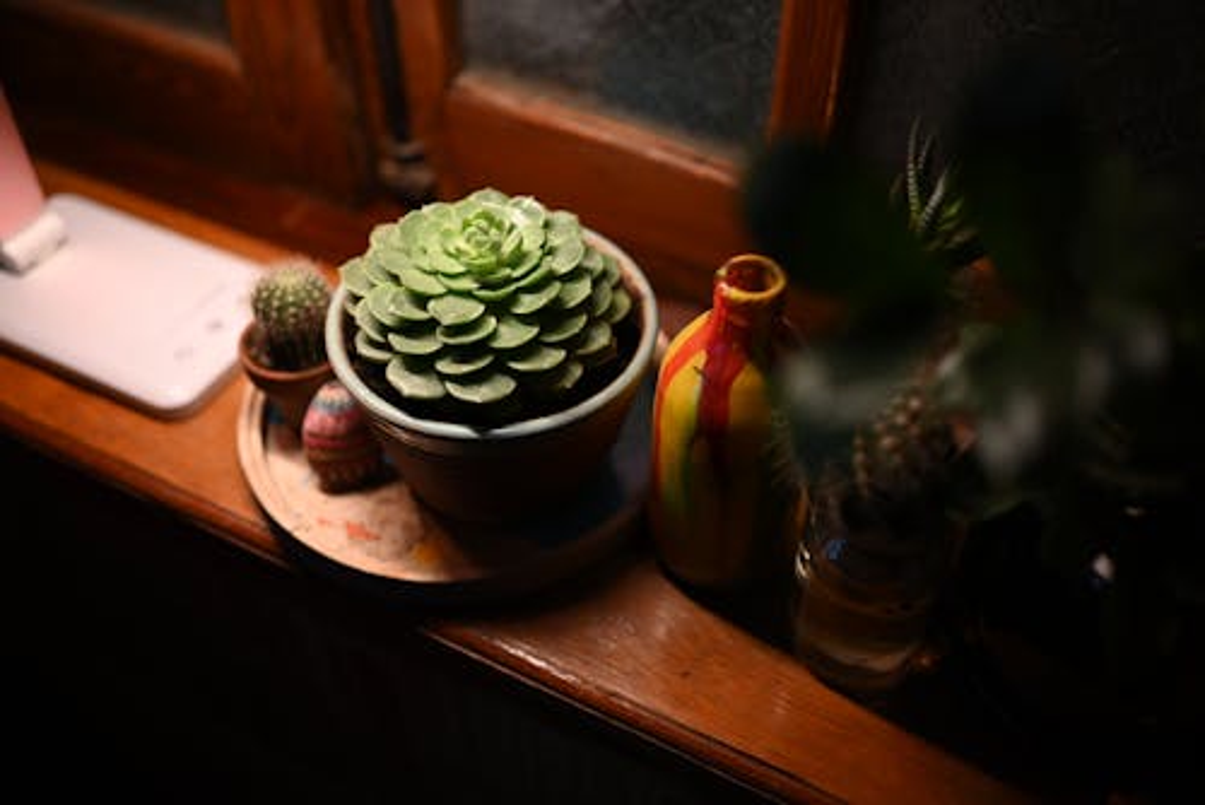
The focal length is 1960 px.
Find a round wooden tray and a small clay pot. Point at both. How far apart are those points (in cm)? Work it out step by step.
Round wooden tray: pixel (432, 538), depth ≈ 113.1 cm
Small clay pot: pixel (280, 379), depth ≈ 114.2 cm
Offset across the image ≈ 12.8 cm
Depth offset = 114.2 − 113.1 = 1.1 cm
Total distance = √(offset across the image² + depth offset²) = √(12.8² + 1.1²) = 12.8 cm
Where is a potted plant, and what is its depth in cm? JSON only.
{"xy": [492, 350], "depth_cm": 101.8}
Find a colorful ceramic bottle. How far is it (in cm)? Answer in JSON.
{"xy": [726, 437], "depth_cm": 103.9}
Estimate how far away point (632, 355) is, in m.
1.09
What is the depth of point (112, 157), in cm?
142.8
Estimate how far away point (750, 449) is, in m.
1.04
